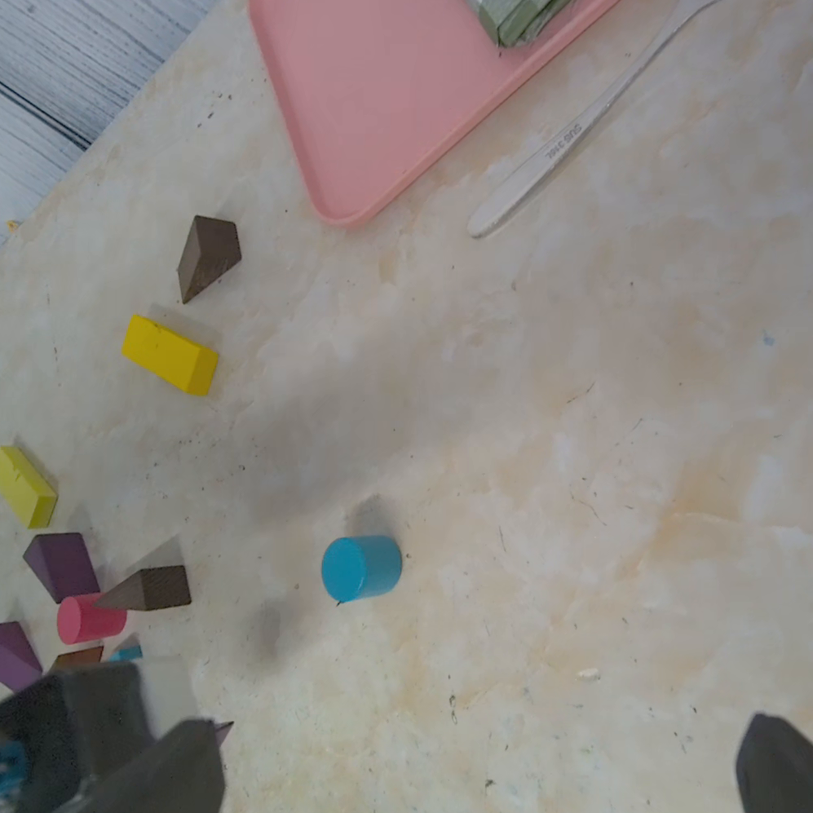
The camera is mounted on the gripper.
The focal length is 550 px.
[request] Looking at this image, would you say the gripper sits to the right of the blue cylinder? (yes/no)
[reply] Yes
[request] In the camera image, which side of the pink tray @ (389, 70) is the gripper on: left or right?
[reply] Right
[request] To bring the pink tray @ (389, 70) over to the blue cylinder, does the robot need to move it down or up in the image?
[reply] Down
